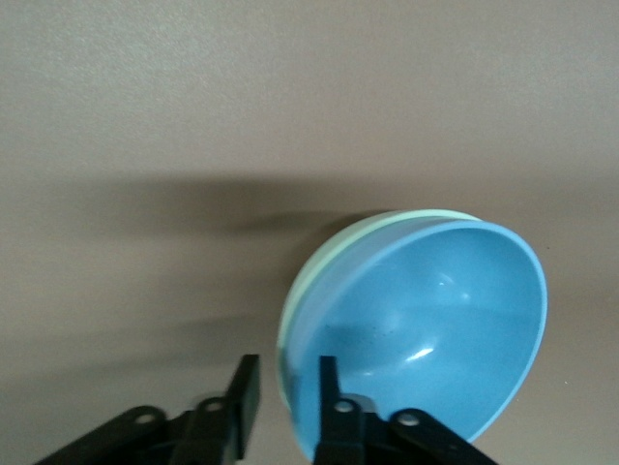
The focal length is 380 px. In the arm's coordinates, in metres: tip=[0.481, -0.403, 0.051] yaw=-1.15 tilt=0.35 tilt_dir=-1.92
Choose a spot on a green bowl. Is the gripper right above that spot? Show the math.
Green bowl: at (305, 284)
Where the gripper would land: (289, 378)
Gap right in the image ≈ 0.011 m
Gap up in the image ≈ 0.039 m
Image right, in the arm's axes = (cos(yaw), sin(yaw)) = (cos(-1.15), sin(-1.15)) = (0.408, -0.913)
Image up, in the arm's axes = (-sin(yaw), cos(yaw)) = (0.913, 0.408)
Move = gap right * image right + gap up * image up = 0.011 * (0.408, -0.913) + 0.039 * (0.913, 0.408) = (0.040, 0.006) m
Target = tip + move = (0.481, -0.403) + (0.040, 0.006) = (0.521, -0.397) m
Distance to move = sqrt(0.040^2 + 0.006^2) = 0.040 m
Lined up (within 0.02 m)? 0.040 >= 0.02, so no
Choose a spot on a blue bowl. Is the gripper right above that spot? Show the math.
Blue bowl: at (435, 319)
Where the gripper would land: (289, 378)
Gap right in the image ≈ 0.093 m
Gap up in the image ≈ -0.005 m, ignoring height (the point only appears above the landing spot because of the viewpoint)
Image right, in the arm's axes = (cos(yaw), sin(yaw)) = (cos(-1.15), sin(-1.15)) = (0.408, -0.913)
Image up, in the arm's axes = (-sin(yaw), cos(yaw)) = (0.913, 0.408)
Move = gap right * image right + gap up * image up = 0.093 * (0.408, -0.913) + (-0.005) * (0.913, 0.408) = (0.033, -0.087) m
Target = tip + move = (0.481, -0.403) + (0.033, -0.087) = (0.514, -0.490) m
Distance to move = sqrt(0.033^2 + (-0.087)^2) = 0.093 m
Lined up (within 0.02 m)? 0.093 >= 0.02, so no
